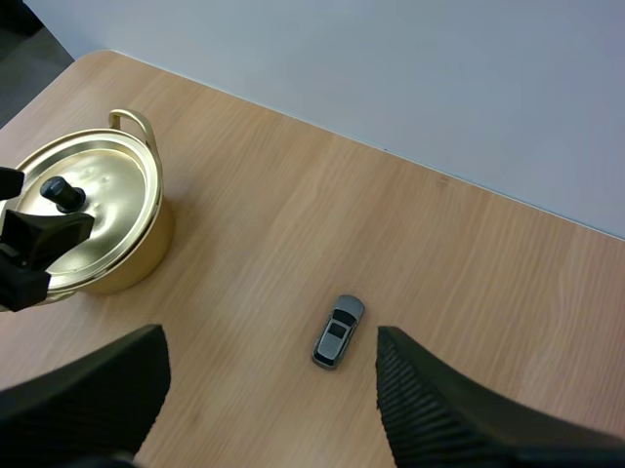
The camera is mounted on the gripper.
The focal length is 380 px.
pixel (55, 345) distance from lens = 37 cm
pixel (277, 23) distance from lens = 34 cm
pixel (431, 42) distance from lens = 28 cm
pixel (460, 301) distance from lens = 34 cm
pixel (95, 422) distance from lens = 8 cm
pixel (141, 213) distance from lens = 34 cm
